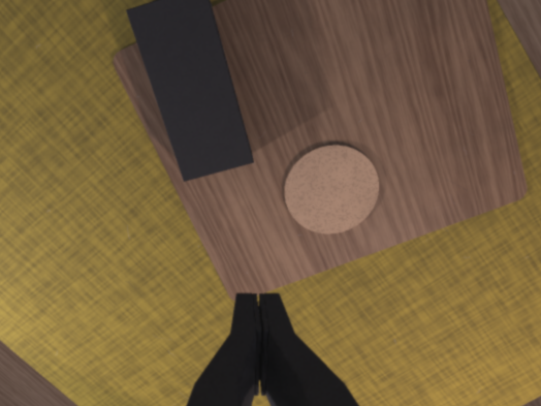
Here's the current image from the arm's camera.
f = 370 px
Prompt: Estimate the distance between the camera and the box seen at (x=192, y=83). Measure in centimetres.
Response: 29.9

Prompt: What's the as-the-crow-flies distance from pixel (x=177, y=148) to the box seen at (x=192, y=83)? Measure in centimetres.
Response: 5.9

Prompt: Could you estimate how far the coaster seen at (x=331, y=189) is from the camera? Measure in centimetres.
Response: 38.3

